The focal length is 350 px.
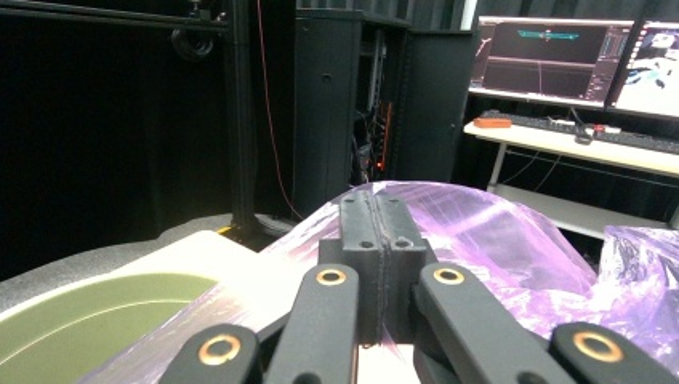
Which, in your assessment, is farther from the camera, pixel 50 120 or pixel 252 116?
pixel 252 116

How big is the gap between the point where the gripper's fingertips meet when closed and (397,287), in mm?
35

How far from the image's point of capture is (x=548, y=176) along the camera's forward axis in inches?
70.33

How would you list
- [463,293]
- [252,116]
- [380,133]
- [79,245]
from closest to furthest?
[463,293] → [79,245] → [252,116] → [380,133]

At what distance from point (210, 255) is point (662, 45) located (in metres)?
1.81

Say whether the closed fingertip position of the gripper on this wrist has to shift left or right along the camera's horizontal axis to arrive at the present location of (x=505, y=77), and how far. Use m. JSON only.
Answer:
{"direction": "right", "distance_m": 0.771}

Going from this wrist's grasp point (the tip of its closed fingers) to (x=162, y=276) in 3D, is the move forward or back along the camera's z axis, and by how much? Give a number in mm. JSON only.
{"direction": "forward", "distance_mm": 183}

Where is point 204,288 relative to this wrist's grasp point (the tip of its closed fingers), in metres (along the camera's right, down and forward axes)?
(-0.124, 0.076, 0.184)

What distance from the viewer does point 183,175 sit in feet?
5.07

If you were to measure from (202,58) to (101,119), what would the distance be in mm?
449

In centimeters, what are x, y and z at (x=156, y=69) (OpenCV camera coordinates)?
(-69.0, -46.3, 130.8)

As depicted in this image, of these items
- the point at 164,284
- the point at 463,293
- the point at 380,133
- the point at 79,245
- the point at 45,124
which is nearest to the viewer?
the point at 463,293

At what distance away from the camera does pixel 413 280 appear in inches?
3.19

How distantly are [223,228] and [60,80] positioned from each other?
86.6 cm

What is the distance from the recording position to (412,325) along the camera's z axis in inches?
3.16

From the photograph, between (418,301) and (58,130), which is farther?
(58,130)

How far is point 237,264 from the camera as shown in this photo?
24.06 inches

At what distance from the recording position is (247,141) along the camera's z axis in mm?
1600

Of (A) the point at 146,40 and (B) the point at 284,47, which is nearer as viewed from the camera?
(A) the point at 146,40

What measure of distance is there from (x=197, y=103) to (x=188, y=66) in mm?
152

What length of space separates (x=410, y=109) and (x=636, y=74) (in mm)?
959

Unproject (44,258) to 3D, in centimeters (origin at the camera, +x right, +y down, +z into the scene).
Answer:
(-105.7, 23.9, 123.9)

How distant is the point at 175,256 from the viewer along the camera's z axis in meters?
0.61

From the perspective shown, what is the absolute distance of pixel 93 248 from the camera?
1.36 m

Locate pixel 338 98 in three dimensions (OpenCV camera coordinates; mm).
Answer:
(0, -426, 1584)

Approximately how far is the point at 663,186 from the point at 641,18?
2.421ft

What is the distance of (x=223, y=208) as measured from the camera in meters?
1.78
